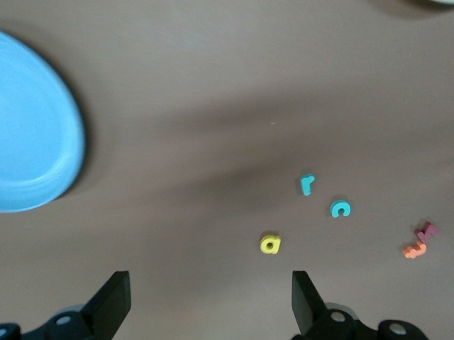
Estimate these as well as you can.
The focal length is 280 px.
(1) What left/right and up/down correction puts the blue plate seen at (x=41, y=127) dead ahead of the jaws in inches?
Solution: left 7.9 and up 3.9
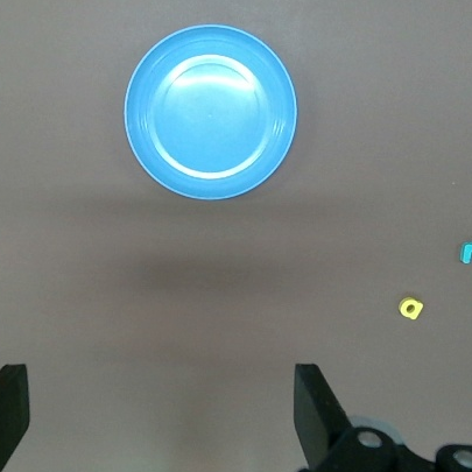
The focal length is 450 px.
(2) What left/right and up/down correction puts the blue plate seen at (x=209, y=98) dead ahead of the jaws in inches?
Solution: right 1.2 and up 6.0
